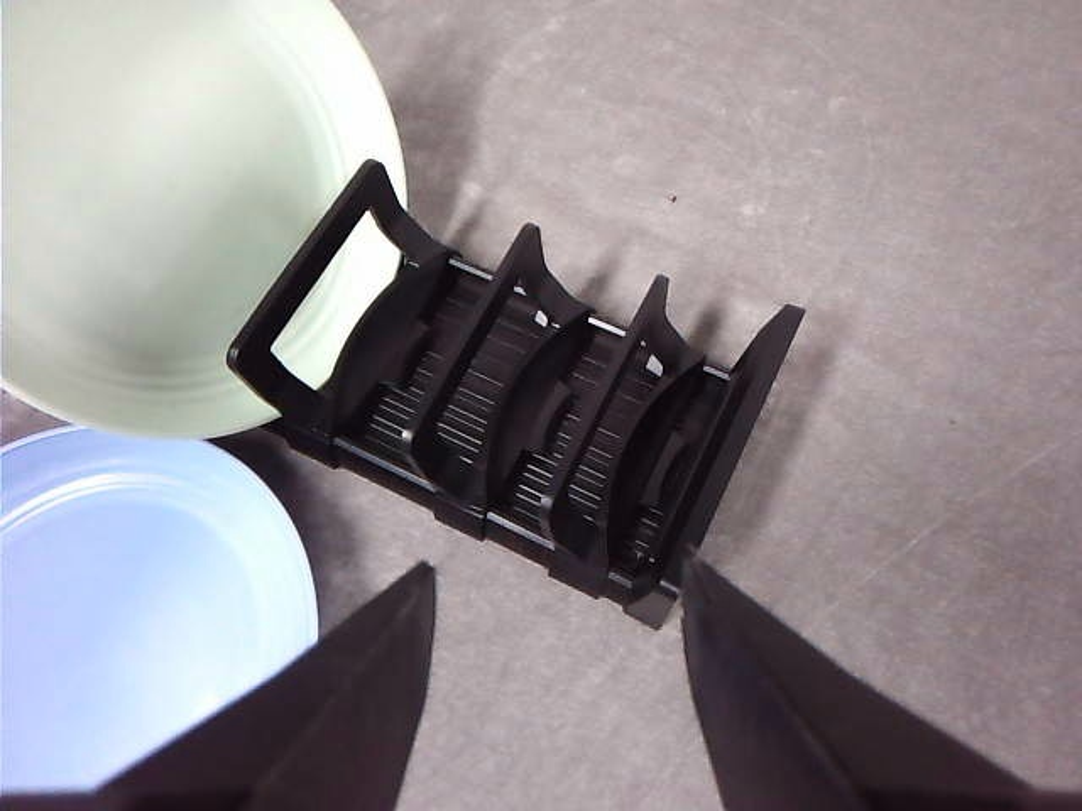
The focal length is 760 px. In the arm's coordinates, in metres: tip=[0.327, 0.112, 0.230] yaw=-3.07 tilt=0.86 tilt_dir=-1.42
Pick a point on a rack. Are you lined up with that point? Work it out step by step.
Rack: at (524, 414)
Spot straight below the gripper: (594, 718)
Error right in the picture ≈ -0.028 m
Error up in the picture ≈ 0.118 m
Picture right, in the arm's axes = (cos(yaw), sin(yaw)) = (cos(-3.07), sin(-3.07)) = (-0.997, -0.072)
Picture up, in the arm's axes = (-sin(yaw), cos(yaw)) = (0.072, -0.997)
Move = error right × picture right + error up × picture up = -0.028 × (-0.997, -0.072) + 0.118 × (0.072, -0.997) = (0.036, -0.116) m
New position = tip + move = (0.327, 0.112) + (0.036, -0.116) = (0.363, -0.004) m
Distance to move = √(0.036² + (-0.116)²) = 0.121 m
Lined up (within 0.02 m)? 0.121 ≥ 0.02, so no
